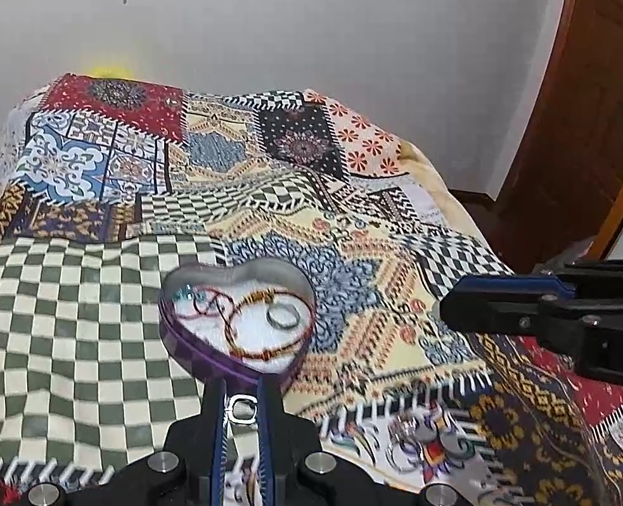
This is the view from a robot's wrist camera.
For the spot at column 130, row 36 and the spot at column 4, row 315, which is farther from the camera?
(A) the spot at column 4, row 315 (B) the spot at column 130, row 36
(B) the spot at column 130, row 36

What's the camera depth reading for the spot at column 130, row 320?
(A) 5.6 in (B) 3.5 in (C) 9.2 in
(C) 9.2 in

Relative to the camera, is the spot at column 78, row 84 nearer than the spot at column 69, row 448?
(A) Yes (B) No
(B) No

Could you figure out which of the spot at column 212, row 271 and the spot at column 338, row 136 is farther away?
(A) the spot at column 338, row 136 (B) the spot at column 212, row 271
(A) the spot at column 338, row 136

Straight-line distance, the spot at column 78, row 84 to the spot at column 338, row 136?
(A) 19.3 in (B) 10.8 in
(A) 19.3 in

